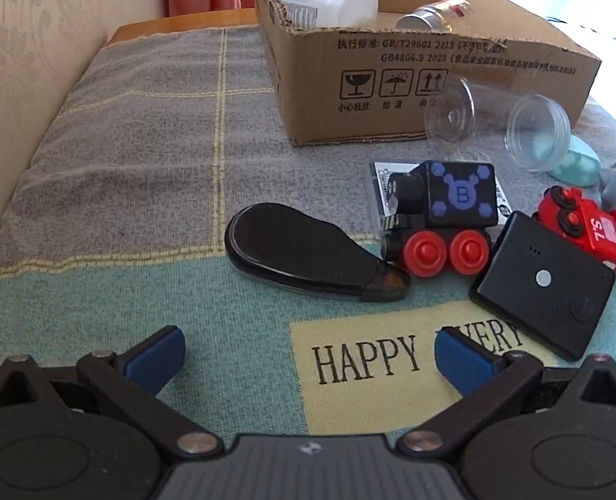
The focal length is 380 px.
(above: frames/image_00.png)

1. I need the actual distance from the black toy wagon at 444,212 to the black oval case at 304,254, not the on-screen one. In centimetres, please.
approximately 6.3 cm
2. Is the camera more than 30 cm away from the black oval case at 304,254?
no
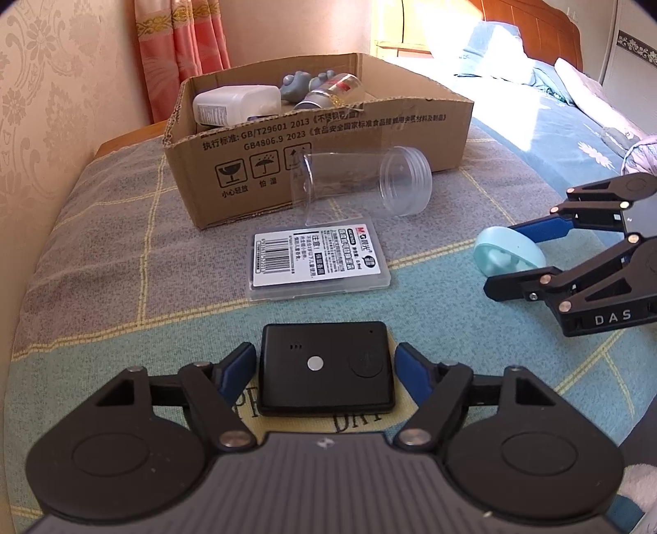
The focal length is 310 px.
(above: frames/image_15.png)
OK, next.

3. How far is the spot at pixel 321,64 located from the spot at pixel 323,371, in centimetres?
approximately 40.5 cm
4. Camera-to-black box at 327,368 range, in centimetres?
approximately 14.7 cm
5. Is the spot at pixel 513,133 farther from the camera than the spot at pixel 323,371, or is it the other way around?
the spot at pixel 513,133
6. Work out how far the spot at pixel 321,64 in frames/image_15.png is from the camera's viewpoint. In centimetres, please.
approximately 35.8 cm
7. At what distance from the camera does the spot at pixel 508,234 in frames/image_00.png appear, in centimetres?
approximately 16.6 cm
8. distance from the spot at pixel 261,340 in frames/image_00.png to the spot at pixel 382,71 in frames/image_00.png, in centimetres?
approximately 15.5 cm
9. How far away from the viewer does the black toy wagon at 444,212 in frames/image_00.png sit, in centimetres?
approximately 15.6 cm
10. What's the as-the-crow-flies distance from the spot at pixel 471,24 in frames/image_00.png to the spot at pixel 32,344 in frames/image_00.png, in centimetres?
approximately 49.7 cm
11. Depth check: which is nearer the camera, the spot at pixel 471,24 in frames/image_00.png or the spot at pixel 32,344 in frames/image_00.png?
the spot at pixel 32,344 in frames/image_00.png
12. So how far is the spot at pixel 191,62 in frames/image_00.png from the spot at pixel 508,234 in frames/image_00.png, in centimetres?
approximately 28.1 cm
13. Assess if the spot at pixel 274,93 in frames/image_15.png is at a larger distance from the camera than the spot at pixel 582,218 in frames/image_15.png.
yes
